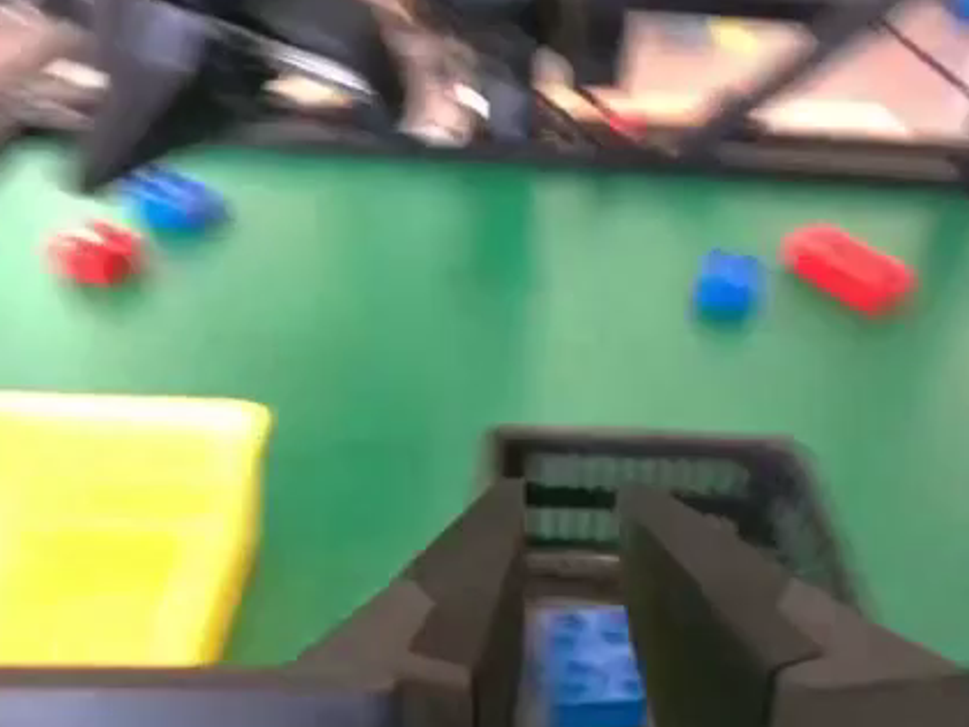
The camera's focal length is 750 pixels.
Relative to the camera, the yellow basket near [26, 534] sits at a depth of twenty-seven centimetres.
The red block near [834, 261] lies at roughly forty-four centimetres from the camera.
